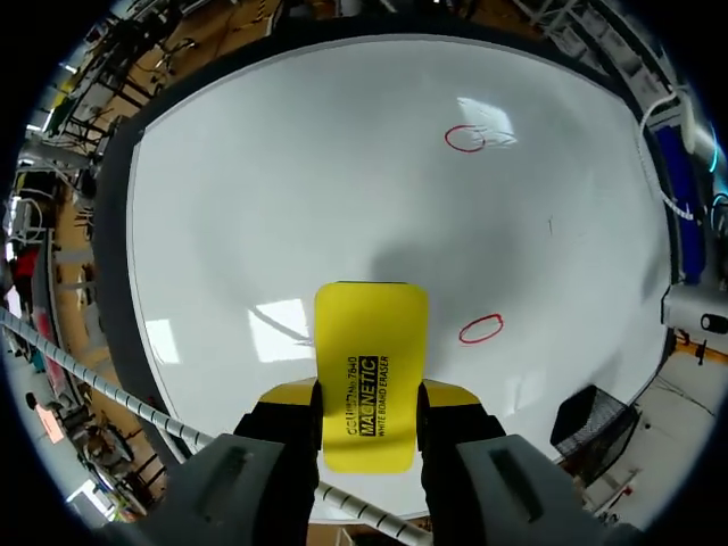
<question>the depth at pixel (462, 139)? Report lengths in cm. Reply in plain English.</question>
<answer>The camera sees pixel (462, 139) at a depth of 16.8 centimetres.</answer>
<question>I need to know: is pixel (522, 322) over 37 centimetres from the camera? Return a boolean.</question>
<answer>False</answer>
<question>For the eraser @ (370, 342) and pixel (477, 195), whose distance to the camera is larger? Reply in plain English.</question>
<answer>Checking the eraser @ (370, 342) against pixel (477, 195), the farther from the camera turns out to be pixel (477, 195).</answer>
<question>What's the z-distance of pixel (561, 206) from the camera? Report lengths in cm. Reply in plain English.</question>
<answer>The distance between the lens and pixel (561, 206) is 17.1 centimetres.</answer>
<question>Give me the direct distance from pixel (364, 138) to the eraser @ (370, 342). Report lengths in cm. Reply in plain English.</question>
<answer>The actual distance between pixel (364, 138) and the eraser @ (370, 342) is close to 15.8 centimetres.</answer>
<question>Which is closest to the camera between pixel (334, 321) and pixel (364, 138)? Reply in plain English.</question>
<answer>For pixel (334, 321) versus pixel (364, 138), closer to the camera is pixel (334, 321).</answer>
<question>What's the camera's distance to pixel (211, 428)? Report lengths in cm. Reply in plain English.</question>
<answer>Looking through the camera, pixel (211, 428) is about 18.7 centimetres away.</answer>
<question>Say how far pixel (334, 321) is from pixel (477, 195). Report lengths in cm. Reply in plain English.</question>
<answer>The Euclidean distance from pixel (334, 321) to pixel (477, 195) measures 15.2 centimetres.</answer>
